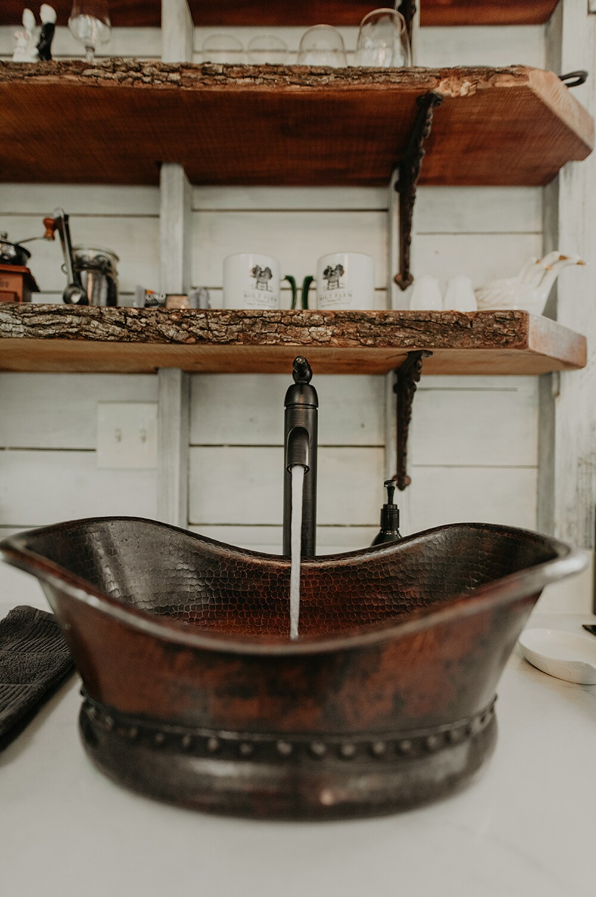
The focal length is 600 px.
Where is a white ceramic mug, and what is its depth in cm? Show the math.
Position in the image: (345, 281)
Opposite edges: (317, 289), (373, 273)
Size in the image = √((373 - 317)² + (289 - 273)²) = 58 px
Actual size ≈ 9.0 cm
Distance from the camera = focal length × actual size / size in the image = 600 × 9.0 / 58 = 93.1 cm
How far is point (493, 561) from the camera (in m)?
0.673
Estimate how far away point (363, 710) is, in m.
0.466
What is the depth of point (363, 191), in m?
1.084
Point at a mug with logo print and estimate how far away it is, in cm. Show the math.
Position in the image: (251, 282)
Opposite edges: (223, 273), (294, 295)
Size in the image = √((294 - 223)² + (295 - 273)²) = 74 px
Actual size ≈ 11.4 cm
Distance from the camera = focal length × actual size / size in the image = 600 × 11.4 / 74 = 92.4 cm
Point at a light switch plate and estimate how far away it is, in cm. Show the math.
Position in the image: (127, 434)
Opposite edges: (126, 402), (127, 466)
Size in the image = √((127 - 126)² + (466 - 402)²) = 64 px
Actual size ≈ 11.8 cm
Distance from the camera = focal length × actual size / size in the image = 600 × 11.8 / 64 = 110.6 cm
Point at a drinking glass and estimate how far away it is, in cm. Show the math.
Position in the image: (383, 40)
Opposite edges: (382, 9), (383, 67)
Size in the image = √((383 - 382)² + (67 - 9)²) = 58 px
Actual size ≈ 9.0 cm
Distance from the camera = focal length × actual size / size in the image = 600 × 9.0 / 58 = 93.1 cm
